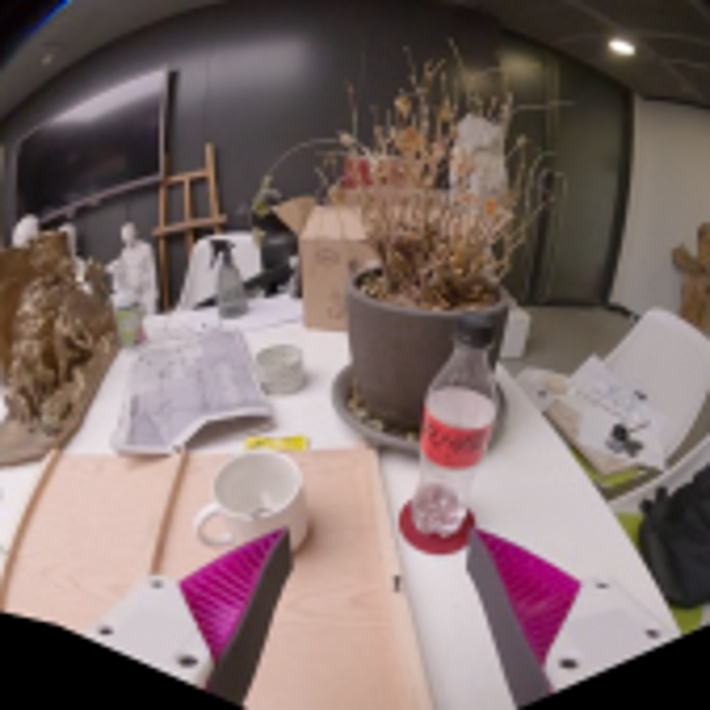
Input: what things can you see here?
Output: there's a white mug, a bottle on a red coaster, a potted dried plant, a newspaper, a spray bottle, a cardboard box, a wooden board and some chairs.
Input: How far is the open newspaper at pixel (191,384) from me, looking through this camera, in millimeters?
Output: About 626 mm.
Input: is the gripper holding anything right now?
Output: no, it's empty
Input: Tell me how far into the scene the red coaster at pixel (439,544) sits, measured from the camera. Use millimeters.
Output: About 350 mm.
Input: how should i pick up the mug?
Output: grip it gently by the handle or rim
